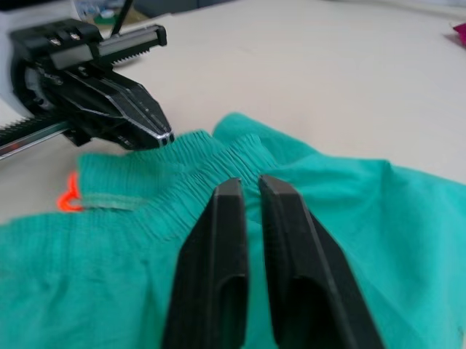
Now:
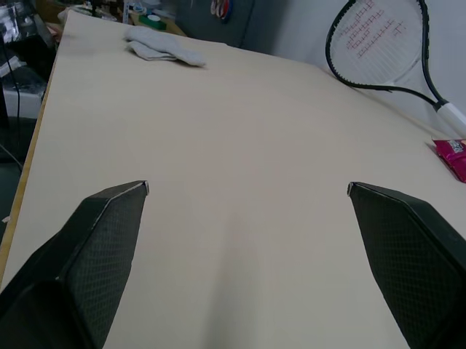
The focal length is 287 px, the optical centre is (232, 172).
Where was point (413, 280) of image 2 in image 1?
on the gripper
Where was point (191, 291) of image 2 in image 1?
out of view
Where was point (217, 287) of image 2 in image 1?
out of view
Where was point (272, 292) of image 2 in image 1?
out of view
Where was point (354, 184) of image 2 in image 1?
on the gripper
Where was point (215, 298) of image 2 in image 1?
out of view
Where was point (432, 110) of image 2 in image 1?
out of view
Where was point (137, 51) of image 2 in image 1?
hidden
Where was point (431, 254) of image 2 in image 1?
on the gripper
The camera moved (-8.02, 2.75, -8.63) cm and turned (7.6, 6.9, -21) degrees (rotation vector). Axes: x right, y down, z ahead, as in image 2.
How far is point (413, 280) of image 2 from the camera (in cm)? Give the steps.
In image 1: it moves with the camera, so can't triangulate
Estimated depth ≈ 6.7 cm
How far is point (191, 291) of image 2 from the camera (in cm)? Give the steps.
In image 1: out of view, so can't triangulate
Estimated depth ≈ 15.9 cm
